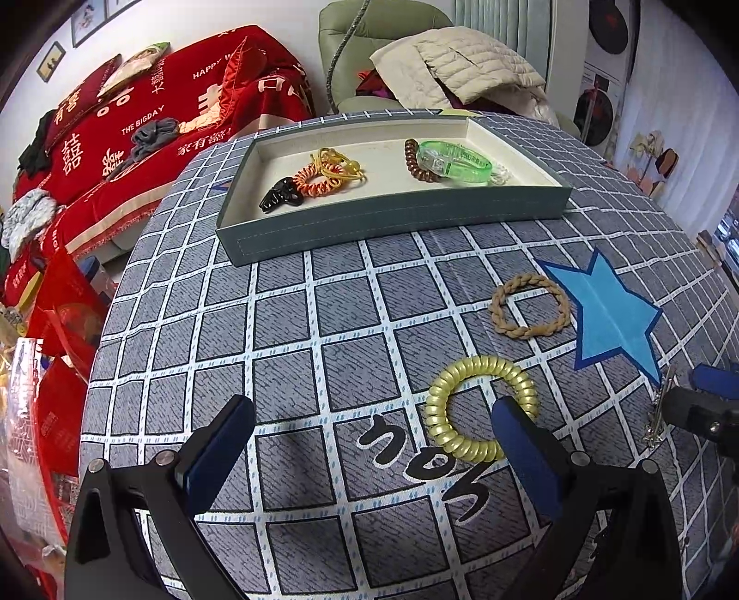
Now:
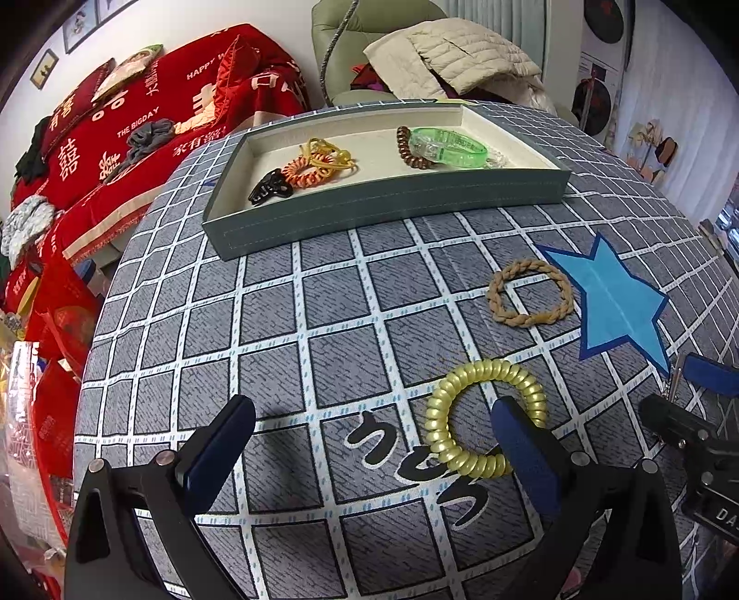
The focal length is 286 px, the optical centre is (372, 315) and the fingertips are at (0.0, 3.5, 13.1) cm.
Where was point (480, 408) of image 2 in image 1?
[482, 412]
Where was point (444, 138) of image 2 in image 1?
[450, 151]
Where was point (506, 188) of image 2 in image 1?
[509, 204]
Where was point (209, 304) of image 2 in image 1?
[222, 309]
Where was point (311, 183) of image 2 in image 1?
[321, 192]
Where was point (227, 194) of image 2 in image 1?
[238, 200]
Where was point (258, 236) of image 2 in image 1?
[271, 244]
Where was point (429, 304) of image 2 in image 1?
[436, 316]
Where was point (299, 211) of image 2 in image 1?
[311, 222]
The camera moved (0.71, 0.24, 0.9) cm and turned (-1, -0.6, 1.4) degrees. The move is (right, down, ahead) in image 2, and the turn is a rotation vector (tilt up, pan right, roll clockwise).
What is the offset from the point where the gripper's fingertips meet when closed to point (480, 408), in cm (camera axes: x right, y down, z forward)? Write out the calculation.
In image 1: (482, 412)
Lens distortion: small
Without the rotation = (482, 412) rotated by (1, 0.6, -1.4) degrees = (487, 404)
Parallax in x = 487 − 480 = 7 px, too small to triangulate
Estimated depth ≈ 11.5 cm
Right of the camera ≈ 4.7 cm
Down from the camera ≈ 4.1 cm
Offset = (right, down, depth) − fingertips = (4.7, 4.1, 11.5) − (0.0, 3.5, 13.1) = (4.7, 0.6, -1.6) cm
Between the fingers? maybe
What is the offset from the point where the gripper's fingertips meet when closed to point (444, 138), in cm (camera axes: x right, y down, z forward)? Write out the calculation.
In image 1: (450, 151)
Lens distortion: too large to triangulate
Estimated depth ≈ 25.1 cm
Right of the camera ≈ 7.5 cm
Down from the camera ≈ -18.7 cm
Offset = (right, down, depth) − fingertips = (7.5, -18.7, 25.1) − (0.0, 3.5, 13.1) = (7.5, -22.2, 12.0) cm
Between the fingers? no
